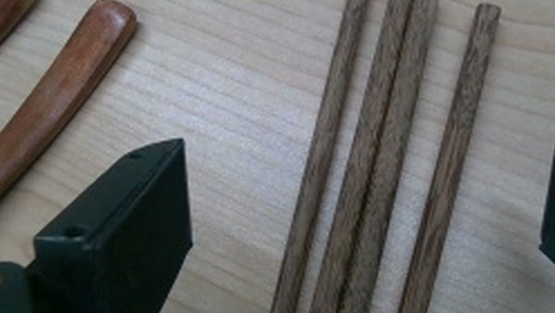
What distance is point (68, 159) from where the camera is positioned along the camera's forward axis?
5.78 inches

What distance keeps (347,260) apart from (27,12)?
136mm

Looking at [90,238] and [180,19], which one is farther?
[180,19]

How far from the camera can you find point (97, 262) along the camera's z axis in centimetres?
6.5

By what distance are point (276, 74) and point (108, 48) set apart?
2.05 inches

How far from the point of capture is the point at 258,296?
12.2 centimetres

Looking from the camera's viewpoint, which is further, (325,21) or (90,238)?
(325,21)

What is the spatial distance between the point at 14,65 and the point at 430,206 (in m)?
0.137

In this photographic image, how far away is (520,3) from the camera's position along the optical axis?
0.440 feet

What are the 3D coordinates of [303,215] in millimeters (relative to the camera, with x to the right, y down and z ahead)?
(7, 15, 122)

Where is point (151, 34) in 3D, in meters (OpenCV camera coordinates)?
(-0.039, -0.039, 0.157)

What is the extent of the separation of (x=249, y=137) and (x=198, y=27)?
0.043m

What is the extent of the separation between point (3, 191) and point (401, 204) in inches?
4.30

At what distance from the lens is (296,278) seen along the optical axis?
11.8cm

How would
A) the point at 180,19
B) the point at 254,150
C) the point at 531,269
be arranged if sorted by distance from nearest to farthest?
the point at 531,269 < the point at 254,150 < the point at 180,19

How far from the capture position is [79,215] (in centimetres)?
7.1

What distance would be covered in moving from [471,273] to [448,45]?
63mm

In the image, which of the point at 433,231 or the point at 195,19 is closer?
the point at 433,231

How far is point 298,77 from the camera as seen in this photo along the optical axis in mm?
141

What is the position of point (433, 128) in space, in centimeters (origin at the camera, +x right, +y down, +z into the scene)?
(4.2, -0.8, 12.7)

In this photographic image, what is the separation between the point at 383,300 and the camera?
4.54 inches

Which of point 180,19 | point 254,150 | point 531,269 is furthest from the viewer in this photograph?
point 180,19

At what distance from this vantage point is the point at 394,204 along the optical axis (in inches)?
4.81
